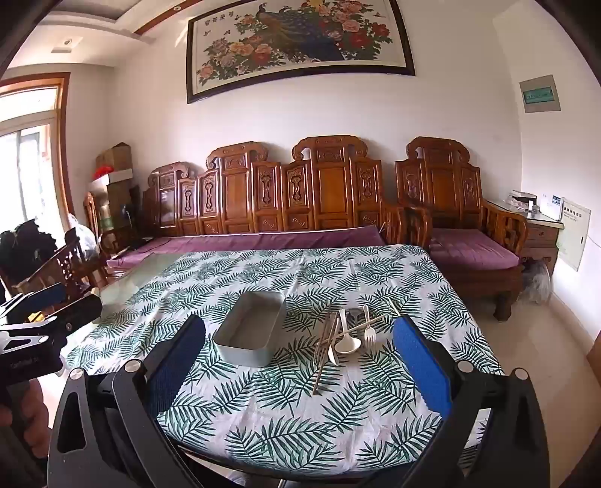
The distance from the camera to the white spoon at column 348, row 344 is 0.46 metres.
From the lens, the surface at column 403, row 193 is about 1.44 metres away.
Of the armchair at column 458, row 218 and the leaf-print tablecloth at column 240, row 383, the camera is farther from the armchair.
